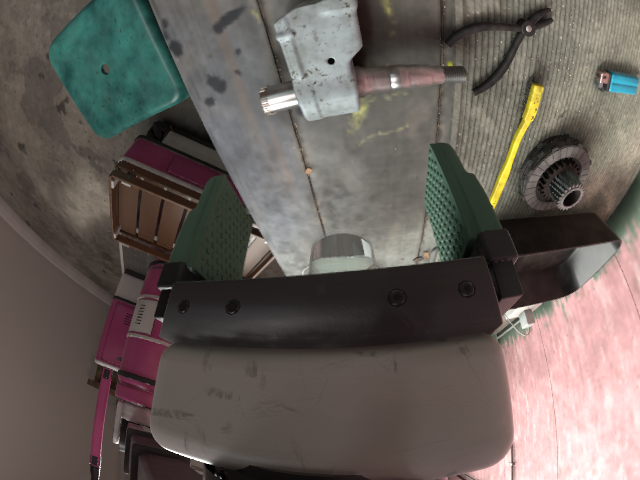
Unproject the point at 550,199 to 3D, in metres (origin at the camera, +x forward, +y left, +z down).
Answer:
(0.250, -0.290, -0.051)

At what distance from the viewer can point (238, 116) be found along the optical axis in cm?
22.2

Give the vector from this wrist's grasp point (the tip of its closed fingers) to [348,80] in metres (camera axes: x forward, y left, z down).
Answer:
(0.025, -0.014, -0.078)

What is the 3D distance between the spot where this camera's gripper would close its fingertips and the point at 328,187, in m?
0.167

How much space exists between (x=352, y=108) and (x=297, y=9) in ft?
0.261

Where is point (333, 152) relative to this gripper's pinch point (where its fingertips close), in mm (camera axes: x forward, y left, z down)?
(126, -9, -60)

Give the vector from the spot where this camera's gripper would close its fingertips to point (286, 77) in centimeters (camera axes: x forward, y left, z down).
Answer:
(6.4, 3.2, -10.7)

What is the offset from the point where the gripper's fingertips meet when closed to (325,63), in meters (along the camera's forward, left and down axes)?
(0.016, 0.001, -0.085)

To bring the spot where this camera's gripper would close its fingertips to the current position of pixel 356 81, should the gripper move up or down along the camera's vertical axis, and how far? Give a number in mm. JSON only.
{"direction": "up", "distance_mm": 78}

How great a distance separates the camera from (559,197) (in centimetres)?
20.5

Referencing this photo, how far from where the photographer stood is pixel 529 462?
16.96 inches

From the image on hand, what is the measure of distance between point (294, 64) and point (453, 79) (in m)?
0.115

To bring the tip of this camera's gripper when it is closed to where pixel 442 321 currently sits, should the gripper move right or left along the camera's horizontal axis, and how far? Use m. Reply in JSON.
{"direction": "right", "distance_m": 0.023}

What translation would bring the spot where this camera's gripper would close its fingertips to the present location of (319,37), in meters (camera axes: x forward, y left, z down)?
(0.001, 0.005, -0.095)

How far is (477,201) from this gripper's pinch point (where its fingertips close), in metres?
0.070

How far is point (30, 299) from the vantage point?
44.61 inches

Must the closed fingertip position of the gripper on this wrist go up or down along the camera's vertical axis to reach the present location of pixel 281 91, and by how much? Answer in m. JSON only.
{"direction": "up", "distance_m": 0.081}

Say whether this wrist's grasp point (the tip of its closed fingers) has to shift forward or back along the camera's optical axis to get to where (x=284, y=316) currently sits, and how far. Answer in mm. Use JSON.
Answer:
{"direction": "back", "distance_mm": 64}

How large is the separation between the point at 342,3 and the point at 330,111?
0.078 metres

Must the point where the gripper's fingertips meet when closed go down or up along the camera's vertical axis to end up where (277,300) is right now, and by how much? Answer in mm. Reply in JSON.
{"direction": "down", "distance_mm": 42}
